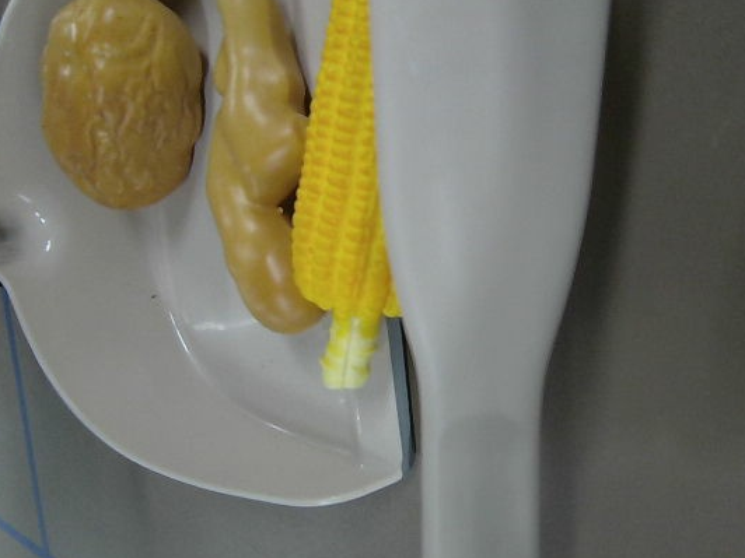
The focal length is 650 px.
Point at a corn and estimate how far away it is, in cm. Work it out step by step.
Position in the image: (339, 251)
Edges: (324, 48), (355, 386)
Span in pixels = sqrt((355 - 324)**2 + (386 - 48)**2) = 339 px
Real span ~ 11.3 cm
Distance from the camera = focal length * real span / span in pixels = 650 * 11.3 / 339 = 21.7 cm
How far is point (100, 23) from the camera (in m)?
0.252
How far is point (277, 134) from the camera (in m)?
0.229
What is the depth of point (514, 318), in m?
0.116
